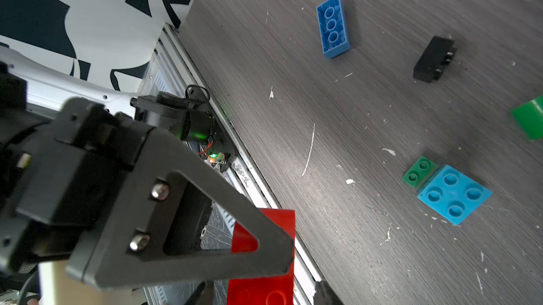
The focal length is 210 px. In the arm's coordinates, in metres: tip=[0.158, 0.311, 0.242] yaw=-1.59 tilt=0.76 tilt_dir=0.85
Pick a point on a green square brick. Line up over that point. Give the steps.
Green square brick: pixel (423, 168)
Spot straight below the gripper: (273, 286)
Error right in the image ≈ 0.060 m
Error up in the image ≈ 0.056 m
Image right, in the arm's axes = (cos(yaw), sin(yaw)) = (cos(-1.59), sin(-1.59)) = (-0.019, -1.000)
Image up, in the arm's axes = (-sin(yaw), cos(yaw)) = (1.000, -0.019)
Move = error right × image right + error up × image up = 0.060 × (-0.019, -1.000) + 0.056 × (1.000, -0.019) = (0.055, -0.061) m
Goal = tip + move = (0.158, 0.311) + (0.055, -0.061) = (0.213, 0.250) m
Length of the move = √(0.055² + (-0.061)²) = 0.082 m
Lined up to begin with (within 0.02 m)? 0.082 ≥ 0.02, so no
